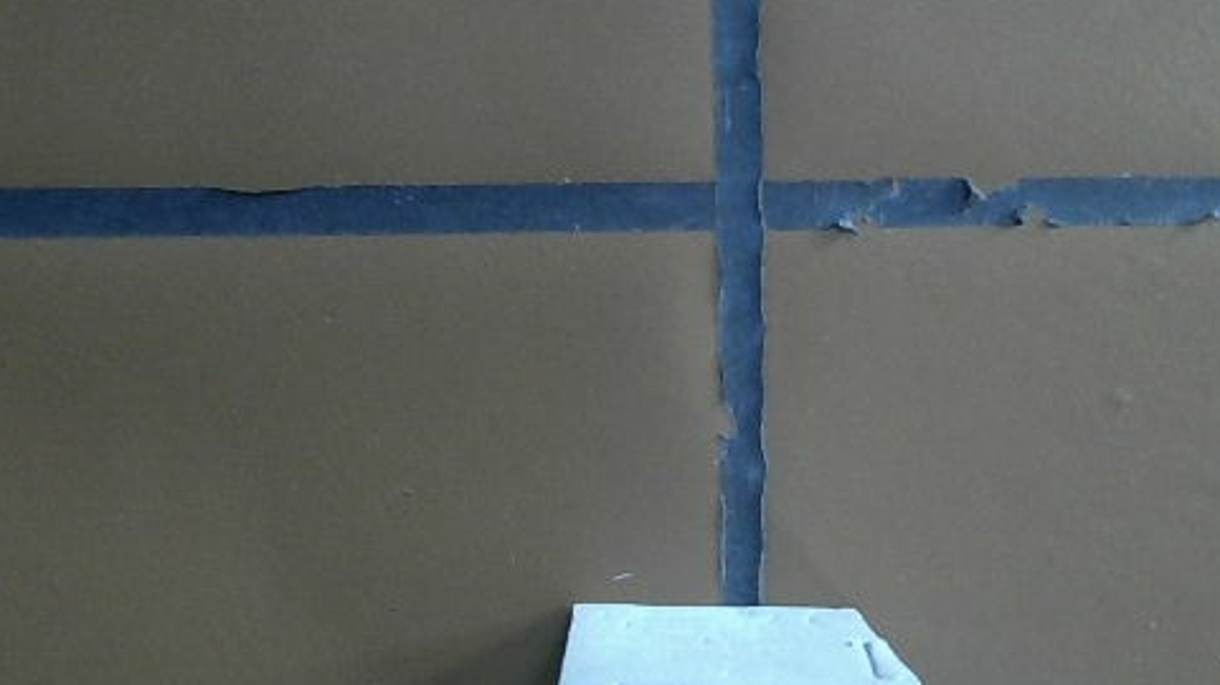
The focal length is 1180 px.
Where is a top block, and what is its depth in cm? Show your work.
Pixel: (645, 668)
Opposite edges: (564, 667), (906, 667)
Size in pixels = 906 - 564 = 342 px
Physical size ≈ 5.9 cm
Depth = focal length · physical size / size in pixels = 1180 · 5.9 / 342 = 20.4 cm
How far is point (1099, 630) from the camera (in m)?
0.253
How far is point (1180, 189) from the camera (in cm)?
24.5
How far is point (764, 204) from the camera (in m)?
0.241
